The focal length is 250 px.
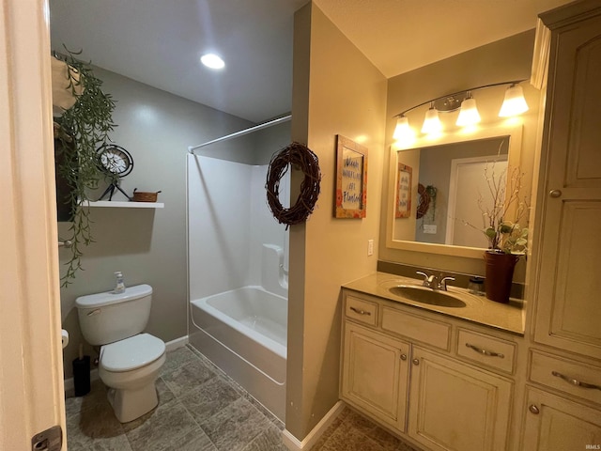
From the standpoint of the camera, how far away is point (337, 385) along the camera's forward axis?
1752mm

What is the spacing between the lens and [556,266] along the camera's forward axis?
1.05m

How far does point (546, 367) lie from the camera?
107 cm

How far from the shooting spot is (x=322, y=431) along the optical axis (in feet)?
5.26

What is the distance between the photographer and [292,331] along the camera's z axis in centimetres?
150

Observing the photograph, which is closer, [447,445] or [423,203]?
[447,445]

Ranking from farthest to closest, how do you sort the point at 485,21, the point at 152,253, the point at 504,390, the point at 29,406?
the point at 152,253
the point at 485,21
the point at 504,390
the point at 29,406

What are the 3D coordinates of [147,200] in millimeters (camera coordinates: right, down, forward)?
(-1305, -213, 2111)

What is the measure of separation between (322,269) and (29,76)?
138 cm

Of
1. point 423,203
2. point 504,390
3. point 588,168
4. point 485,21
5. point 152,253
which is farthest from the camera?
point 152,253

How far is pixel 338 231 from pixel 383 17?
128 centimetres

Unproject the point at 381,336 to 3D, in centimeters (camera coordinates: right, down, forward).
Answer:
(51, 69, 154)

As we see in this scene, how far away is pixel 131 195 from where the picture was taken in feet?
7.05

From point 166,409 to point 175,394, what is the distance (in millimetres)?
142

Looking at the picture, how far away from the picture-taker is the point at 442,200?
6.12 ft

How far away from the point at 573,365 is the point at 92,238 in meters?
2.95

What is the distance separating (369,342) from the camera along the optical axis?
1598 mm

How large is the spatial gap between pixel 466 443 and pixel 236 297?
7.72 ft

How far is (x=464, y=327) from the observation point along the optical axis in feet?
4.15

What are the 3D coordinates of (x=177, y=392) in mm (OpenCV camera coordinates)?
(-953, 1296, 1920)

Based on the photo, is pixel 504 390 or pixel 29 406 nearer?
pixel 29 406

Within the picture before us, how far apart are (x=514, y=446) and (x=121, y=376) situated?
2184mm

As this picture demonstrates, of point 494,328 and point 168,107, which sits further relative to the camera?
point 168,107
